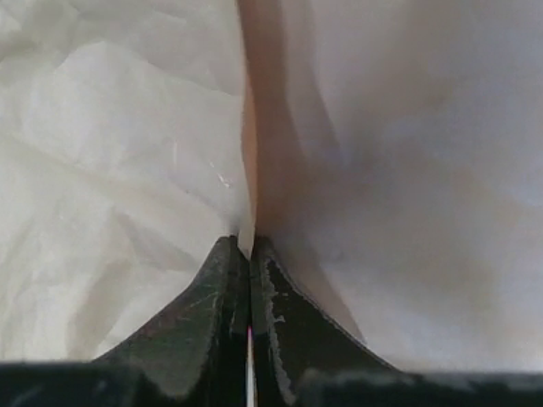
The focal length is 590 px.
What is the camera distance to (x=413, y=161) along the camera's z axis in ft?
0.412

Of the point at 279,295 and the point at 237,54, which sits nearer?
the point at 279,295

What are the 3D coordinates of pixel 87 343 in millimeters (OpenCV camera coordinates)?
(-61, 46, 197)

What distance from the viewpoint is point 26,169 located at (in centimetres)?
17.7

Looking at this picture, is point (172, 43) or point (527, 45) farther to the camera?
point (172, 43)

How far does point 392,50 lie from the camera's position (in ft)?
0.381

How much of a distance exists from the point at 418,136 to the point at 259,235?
0.050 metres

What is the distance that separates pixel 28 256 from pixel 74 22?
8.4 centimetres

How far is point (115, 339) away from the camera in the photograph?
0.190m

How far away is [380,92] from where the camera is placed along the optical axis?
121mm

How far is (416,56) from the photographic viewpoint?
11.5 centimetres

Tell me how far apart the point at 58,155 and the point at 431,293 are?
108mm

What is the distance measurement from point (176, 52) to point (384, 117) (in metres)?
0.051

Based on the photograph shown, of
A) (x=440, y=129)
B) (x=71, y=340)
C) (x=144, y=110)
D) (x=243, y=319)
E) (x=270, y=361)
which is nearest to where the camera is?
(x=270, y=361)

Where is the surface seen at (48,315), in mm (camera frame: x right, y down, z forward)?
(-75, 37, 200)

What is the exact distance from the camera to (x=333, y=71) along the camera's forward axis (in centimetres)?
12.3

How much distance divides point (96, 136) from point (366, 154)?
7.5cm

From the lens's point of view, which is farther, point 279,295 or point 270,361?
point 279,295

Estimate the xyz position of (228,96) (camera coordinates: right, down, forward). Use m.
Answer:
(-0.010, -0.025, 0.137)

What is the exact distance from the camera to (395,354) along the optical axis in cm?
15.2

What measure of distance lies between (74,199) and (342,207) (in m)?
0.082

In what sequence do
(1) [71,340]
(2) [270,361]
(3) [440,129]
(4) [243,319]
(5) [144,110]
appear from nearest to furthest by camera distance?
(2) [270,361], (4) [243,319], (3) [440,129], (5) [144,110], (1) [71,340]

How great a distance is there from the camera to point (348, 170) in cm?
13.3
